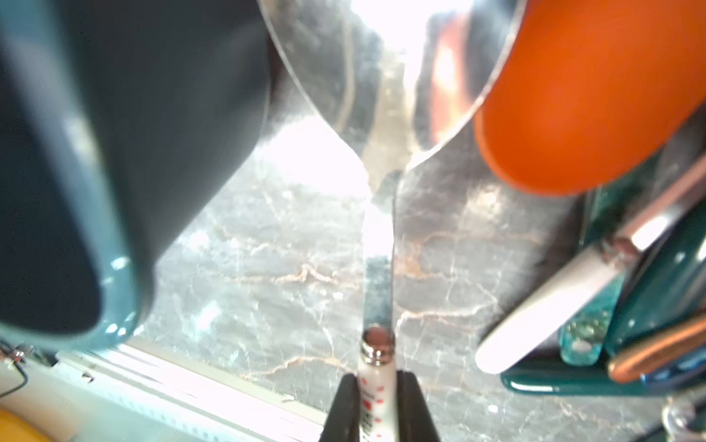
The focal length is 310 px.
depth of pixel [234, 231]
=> Around 14.1 cm
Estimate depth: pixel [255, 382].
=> Around 22.6 cm
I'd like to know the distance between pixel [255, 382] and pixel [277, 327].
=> Around 7.5 cm
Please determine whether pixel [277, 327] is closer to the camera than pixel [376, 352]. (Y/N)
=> N
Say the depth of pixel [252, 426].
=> Around 27.4 cm
